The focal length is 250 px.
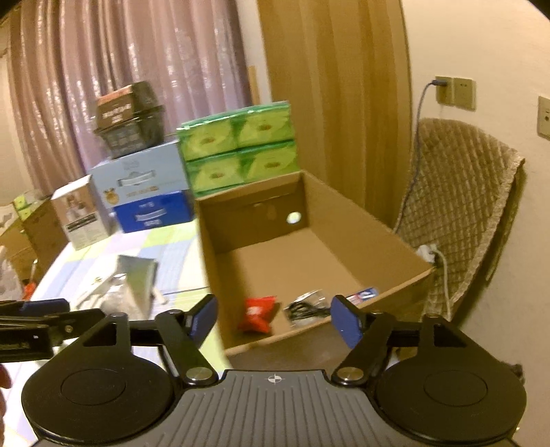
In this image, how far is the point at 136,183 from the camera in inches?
22.73

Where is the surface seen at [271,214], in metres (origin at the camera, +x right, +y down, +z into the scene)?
(-0.004, -0.045, 0.497)

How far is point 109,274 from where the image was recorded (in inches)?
18.12

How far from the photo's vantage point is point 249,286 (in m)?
0.424

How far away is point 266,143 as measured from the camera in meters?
0.539

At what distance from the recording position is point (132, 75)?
3.764ft

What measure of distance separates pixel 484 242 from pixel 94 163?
6.614ft

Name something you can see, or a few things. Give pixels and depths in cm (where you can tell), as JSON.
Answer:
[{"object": "black cable", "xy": [306, 309]}, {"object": "red packet", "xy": [257, 315], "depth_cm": 33.9}, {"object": "open cardboard box", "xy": [347, 220], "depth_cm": 36.9}]

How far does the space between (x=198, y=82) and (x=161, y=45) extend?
14.23 inches

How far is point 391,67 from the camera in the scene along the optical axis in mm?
651

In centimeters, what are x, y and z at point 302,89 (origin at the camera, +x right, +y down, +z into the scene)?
(8.4, -44.1, 67.3)

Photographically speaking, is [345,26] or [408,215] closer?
[345,26]

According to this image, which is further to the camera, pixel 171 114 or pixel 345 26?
pixel 171 114

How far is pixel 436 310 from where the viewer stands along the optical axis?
0.637 m

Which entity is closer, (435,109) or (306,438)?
(306,438)

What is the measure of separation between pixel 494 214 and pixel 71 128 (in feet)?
6.955

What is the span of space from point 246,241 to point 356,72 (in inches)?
24.81

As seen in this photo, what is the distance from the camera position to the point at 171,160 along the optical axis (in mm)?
556
